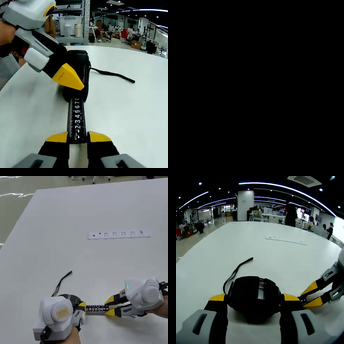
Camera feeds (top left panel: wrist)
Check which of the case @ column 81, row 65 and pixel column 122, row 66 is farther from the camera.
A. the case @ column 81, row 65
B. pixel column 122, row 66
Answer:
B
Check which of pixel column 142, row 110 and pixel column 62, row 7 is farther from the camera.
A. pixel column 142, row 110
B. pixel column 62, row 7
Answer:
B
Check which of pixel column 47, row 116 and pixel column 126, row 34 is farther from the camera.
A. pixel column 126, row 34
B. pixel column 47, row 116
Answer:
A
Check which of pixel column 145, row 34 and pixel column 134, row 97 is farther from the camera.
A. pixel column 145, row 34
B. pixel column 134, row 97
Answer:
A
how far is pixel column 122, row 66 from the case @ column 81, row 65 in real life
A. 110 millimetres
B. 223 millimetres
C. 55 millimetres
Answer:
B
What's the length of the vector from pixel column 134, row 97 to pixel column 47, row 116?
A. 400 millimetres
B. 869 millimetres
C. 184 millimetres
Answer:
C
